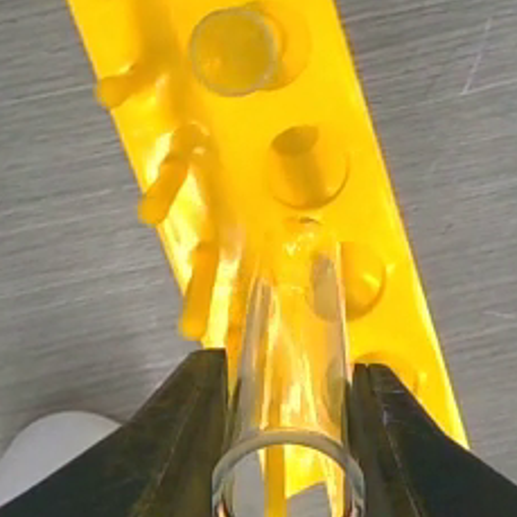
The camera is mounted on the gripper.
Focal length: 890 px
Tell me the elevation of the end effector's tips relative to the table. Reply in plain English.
The drop is 17.4 centimetres.
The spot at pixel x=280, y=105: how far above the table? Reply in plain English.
It's 9.2 centimetres up.
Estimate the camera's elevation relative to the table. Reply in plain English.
It's 31.2 centimetres up.
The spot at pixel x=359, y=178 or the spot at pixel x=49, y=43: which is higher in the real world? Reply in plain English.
It's the spot at pixel x=359, y=178.
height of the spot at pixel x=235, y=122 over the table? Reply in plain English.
It's 9.1 centimetres up.
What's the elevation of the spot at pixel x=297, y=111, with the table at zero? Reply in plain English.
Its height is 9.2 centimetres.
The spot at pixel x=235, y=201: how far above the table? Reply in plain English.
Its height is 9.0 centimetres.
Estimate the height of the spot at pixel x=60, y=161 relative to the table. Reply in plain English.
It's 0.0 centimetres up.
